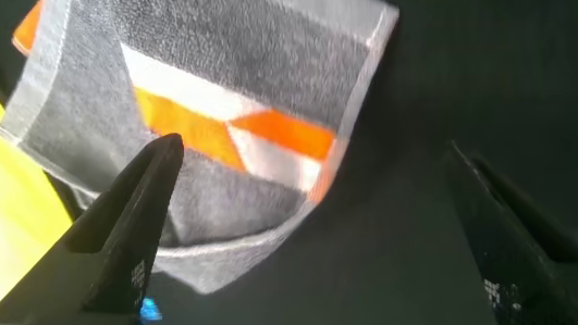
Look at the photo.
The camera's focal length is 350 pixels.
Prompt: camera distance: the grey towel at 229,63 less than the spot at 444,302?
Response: Yes.

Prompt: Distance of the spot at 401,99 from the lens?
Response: 18.0 centimetres.

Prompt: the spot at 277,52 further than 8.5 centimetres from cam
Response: Yes.

